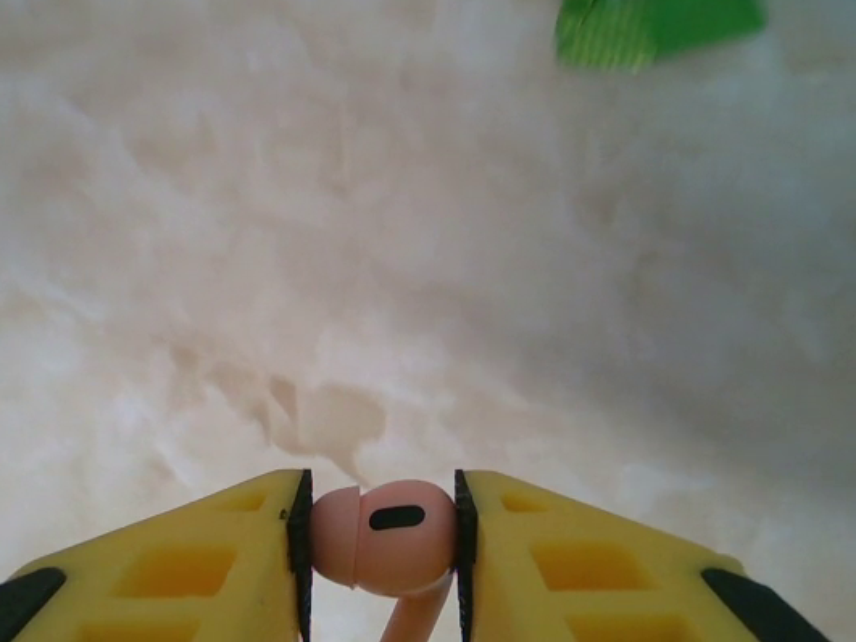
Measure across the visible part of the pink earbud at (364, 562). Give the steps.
Actual size ≈ 1.9 cm
Edge pixels: (313, 562), (453, 562)
Size in the image = 453 - 313 = 140 px
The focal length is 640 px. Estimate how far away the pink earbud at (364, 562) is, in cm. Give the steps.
Distance from the camera = focal length × actual size / size in the image = 640 × 1.9 / 140 = 8.7 cm
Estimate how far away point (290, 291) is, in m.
0.210
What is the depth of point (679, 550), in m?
0.066
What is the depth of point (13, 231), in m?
0.233
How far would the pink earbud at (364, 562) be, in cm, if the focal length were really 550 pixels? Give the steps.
Distance from the camera = focal length × actual size / size in the image = 550 × 1.9 / 140 = 7.5 cm
